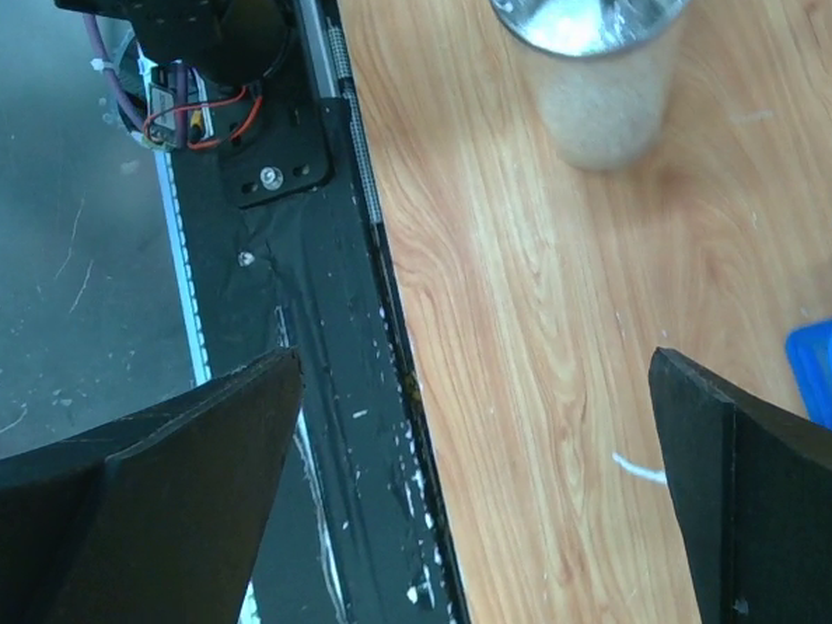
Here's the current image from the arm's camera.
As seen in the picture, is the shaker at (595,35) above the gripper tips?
Yes.
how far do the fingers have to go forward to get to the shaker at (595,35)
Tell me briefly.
9.4 centimeters in the pointing direction.
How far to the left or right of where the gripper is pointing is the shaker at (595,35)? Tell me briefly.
3.6 centimeters to the right, roughly.
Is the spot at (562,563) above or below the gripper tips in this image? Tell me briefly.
In the image, the spot at (562,563) is below the gripper tips.
